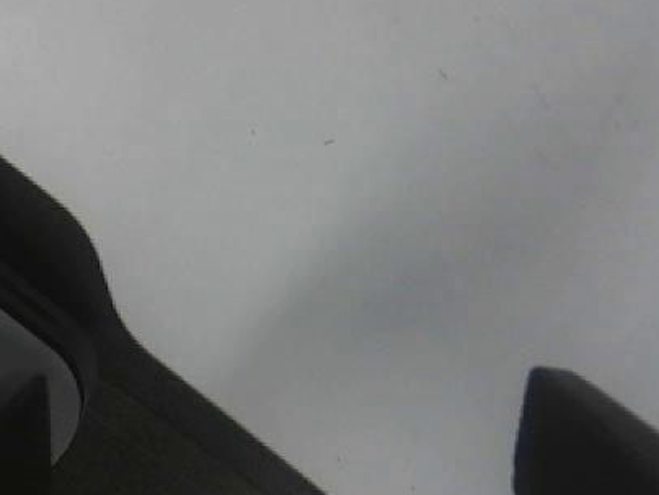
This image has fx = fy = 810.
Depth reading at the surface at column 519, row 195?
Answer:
0.341 metres
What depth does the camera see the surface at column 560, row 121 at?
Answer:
0.340 metres
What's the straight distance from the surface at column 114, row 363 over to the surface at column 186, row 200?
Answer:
0.777 metres
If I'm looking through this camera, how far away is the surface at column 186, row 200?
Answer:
0.321 metres
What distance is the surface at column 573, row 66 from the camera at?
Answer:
0.338 metres
